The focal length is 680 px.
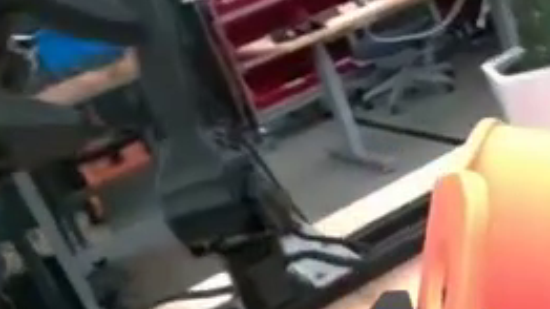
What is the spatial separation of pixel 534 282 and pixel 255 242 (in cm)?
45.9

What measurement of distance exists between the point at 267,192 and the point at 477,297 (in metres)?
0.49

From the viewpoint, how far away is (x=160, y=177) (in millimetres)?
542

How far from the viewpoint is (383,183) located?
3.06 metres

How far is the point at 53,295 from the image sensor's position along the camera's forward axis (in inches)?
100.63

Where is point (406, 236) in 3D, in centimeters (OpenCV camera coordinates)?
(12.0, 7.5, 60.8)

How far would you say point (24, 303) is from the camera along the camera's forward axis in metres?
2.59

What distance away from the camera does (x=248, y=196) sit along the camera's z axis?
0.55 metres

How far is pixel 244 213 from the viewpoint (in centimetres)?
54.5

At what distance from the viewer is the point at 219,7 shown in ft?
12.45

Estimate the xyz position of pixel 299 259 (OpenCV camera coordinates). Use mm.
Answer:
(23, 96, 617)

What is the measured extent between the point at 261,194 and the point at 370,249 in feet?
0.40

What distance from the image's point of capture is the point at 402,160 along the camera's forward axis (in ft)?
10.53

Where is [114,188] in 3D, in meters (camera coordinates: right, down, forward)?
(-0.793, 0.176, 3.502)

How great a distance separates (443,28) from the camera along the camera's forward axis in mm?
3577
